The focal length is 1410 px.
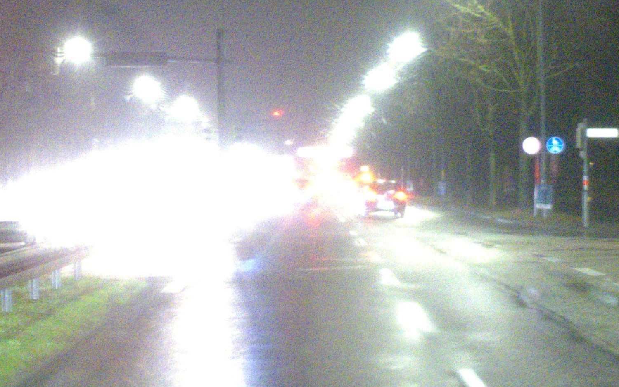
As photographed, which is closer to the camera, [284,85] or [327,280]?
[327,280]

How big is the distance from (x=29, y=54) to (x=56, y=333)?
34.4m

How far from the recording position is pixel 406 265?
962 inches

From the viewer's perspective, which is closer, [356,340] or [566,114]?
[356,340]

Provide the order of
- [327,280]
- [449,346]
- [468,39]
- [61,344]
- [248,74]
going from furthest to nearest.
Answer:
[468,39] → [248,74] → [327,280] → [449,346] → [61,344]

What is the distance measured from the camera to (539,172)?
173ft

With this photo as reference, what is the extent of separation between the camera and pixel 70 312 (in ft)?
45.8

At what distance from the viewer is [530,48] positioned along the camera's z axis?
57596mm

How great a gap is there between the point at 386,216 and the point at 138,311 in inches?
1666

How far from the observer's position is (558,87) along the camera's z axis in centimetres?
5249

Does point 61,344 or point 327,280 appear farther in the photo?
point 327,280

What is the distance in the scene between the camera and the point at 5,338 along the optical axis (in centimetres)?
1179

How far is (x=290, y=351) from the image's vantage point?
42.5 feet

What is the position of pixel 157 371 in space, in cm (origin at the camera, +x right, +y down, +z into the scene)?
(-125, 144, 1160)

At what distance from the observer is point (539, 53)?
5782cm

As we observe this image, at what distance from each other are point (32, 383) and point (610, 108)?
124 feet

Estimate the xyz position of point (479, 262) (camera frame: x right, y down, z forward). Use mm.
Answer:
(3001, 1216, 24946)

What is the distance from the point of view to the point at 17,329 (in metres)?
12.3

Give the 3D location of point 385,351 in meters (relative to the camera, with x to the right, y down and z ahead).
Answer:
(0.69, 1.42, 12.77)

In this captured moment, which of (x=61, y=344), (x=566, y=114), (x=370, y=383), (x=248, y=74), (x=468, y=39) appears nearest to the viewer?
(x=370, y=383)

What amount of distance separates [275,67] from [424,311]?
2620cm

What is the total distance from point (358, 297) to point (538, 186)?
1384 inches

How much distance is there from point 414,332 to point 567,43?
4532 cm
